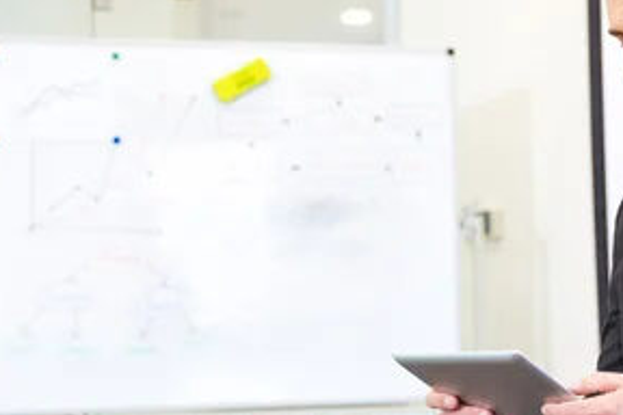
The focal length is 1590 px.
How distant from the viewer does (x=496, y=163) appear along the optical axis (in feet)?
13.7

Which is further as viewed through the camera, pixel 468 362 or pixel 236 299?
pixel 236 299

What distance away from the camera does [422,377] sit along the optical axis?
5.67 feet

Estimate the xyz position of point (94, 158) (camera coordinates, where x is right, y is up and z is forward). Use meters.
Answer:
(-0.50, 0.11, 3.65)

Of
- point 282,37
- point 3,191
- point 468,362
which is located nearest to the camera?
point 468,362

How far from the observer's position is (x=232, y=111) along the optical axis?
379 cm

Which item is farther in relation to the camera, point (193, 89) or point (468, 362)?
point (193, 89)

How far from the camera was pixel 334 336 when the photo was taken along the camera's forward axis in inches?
150

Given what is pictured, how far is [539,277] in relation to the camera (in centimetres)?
401

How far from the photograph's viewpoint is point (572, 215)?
12.7ft

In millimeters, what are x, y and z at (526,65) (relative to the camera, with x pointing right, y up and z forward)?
(551, 362, 4062)

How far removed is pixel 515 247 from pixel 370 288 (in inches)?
18.5

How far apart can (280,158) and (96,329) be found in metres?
0.61

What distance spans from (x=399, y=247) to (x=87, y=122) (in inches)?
32.0

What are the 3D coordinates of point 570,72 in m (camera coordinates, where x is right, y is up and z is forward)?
(0.64, 0.33, 3.90)

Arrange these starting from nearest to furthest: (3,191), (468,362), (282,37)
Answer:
(468,362)
(3,191)
(282,37)

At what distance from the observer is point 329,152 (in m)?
3.85

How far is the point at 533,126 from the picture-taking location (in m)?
4.03

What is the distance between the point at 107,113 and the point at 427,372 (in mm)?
2090

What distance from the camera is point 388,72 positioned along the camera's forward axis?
3916mm

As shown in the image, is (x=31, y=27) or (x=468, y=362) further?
(x=31, y=27)

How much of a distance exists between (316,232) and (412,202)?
0.25 metres

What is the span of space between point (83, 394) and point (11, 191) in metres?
0.48
